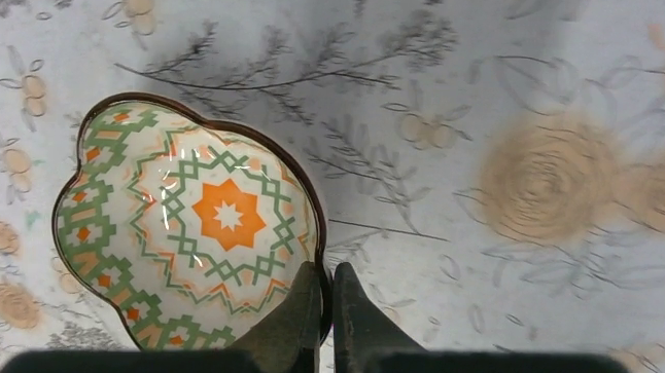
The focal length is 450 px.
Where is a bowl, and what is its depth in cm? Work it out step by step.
Location: (190, 218)
Edge pixels: (53, 227), (322, 211)
Size in pixels = √((322 − 53)² + (227 − 211)²) = 269 px
True size ≈ 9.3 cm
Depth = focal length × true size ÷ size in pixels = 450 × 9.3 ÷ 269 = 15.6 cm
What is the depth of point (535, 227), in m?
0.15
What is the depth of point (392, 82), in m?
0.15
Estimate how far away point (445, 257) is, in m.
0.17
